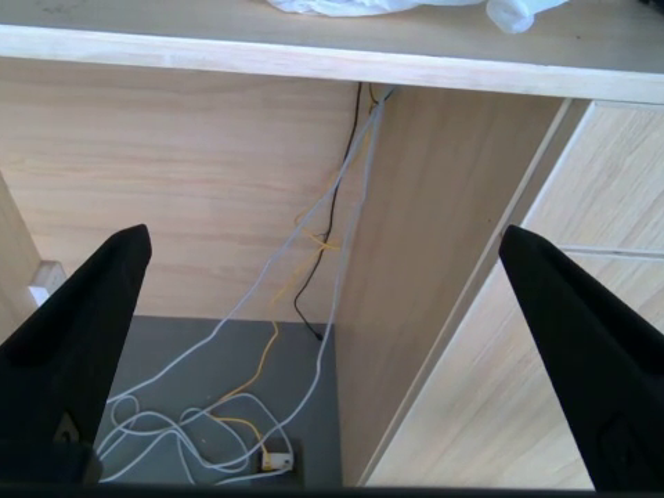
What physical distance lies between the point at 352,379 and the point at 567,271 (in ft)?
3.216

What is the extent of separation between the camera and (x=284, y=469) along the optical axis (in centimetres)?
108.5

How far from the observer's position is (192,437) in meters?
1.105

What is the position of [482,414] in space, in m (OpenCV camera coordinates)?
(0.198, 0.219, 0.625)

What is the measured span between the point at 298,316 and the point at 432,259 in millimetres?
807

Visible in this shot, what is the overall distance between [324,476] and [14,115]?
1.025 m

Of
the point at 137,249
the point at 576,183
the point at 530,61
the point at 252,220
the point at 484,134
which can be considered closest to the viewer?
the point at 137,249

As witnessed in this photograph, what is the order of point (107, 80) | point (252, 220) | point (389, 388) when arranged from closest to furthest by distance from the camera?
point (389, 388) < point (107, 80) < point (252, 220)

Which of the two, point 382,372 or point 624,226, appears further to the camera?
point 382,372

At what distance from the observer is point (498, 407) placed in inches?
23.97

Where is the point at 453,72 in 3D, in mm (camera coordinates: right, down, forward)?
(66, -97, 262)

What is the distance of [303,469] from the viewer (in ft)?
3.593

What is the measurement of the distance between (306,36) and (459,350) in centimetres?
36.6

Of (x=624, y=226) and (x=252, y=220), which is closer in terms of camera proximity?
(x=624, y=226)

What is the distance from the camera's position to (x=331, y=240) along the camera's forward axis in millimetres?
1106

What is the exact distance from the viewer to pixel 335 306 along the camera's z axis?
1280mm

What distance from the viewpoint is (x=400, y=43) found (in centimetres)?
26.6

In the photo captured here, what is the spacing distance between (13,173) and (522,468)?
1.136 meters

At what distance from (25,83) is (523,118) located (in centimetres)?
85.8

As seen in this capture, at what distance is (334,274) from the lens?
1.196 meters

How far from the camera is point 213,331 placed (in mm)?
1292

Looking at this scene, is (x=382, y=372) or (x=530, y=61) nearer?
(x=530, y=61)

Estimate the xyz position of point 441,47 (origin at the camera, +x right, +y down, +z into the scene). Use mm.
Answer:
(62, -113, 268)
